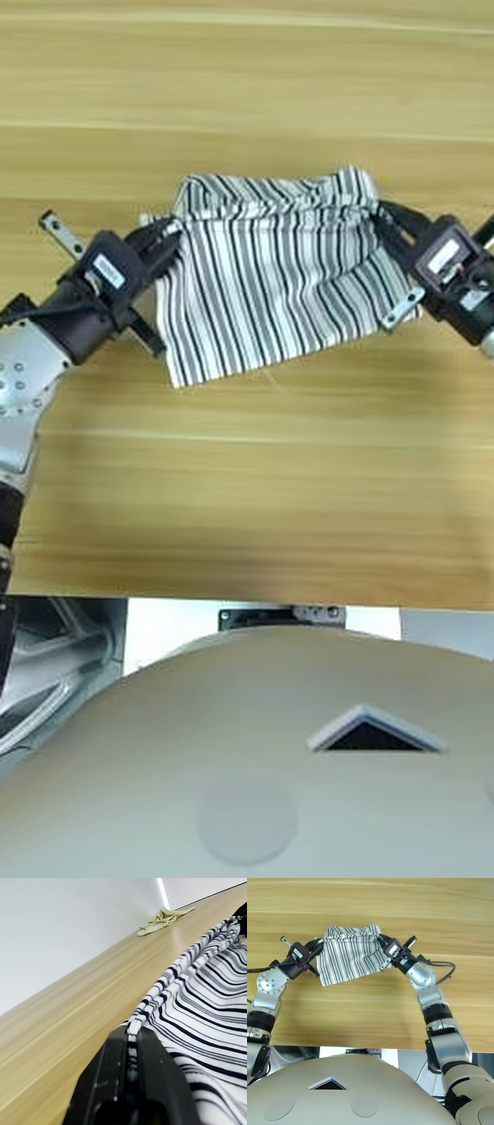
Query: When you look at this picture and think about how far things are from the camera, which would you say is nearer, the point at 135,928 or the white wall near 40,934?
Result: the white wall near 40,934
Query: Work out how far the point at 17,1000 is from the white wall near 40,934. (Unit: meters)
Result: about 0.249 m
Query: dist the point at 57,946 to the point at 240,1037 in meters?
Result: about 0.660 m
